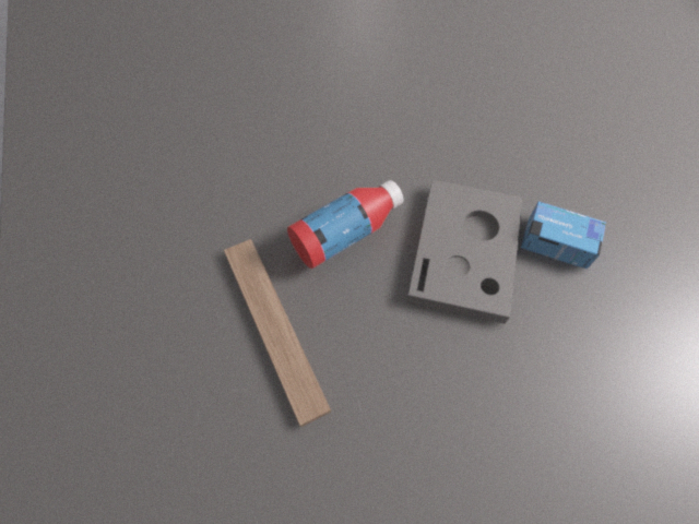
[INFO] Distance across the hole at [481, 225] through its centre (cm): 4
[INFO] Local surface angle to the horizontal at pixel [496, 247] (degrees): 0
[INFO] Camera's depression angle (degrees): 62
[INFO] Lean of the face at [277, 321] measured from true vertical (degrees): 90
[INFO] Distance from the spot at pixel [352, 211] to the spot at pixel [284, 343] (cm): 15
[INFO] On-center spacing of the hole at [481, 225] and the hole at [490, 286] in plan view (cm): 7
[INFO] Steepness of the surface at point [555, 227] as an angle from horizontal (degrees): 0
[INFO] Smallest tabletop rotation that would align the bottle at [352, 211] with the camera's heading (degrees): 55
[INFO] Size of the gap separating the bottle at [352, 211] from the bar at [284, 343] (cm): 4
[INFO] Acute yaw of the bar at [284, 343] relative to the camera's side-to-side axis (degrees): 64
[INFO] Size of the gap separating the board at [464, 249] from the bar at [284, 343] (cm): 12
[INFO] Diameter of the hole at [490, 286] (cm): 2
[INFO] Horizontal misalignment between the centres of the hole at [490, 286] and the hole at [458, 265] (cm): 4
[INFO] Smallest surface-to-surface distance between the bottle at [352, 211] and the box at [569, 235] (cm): 14
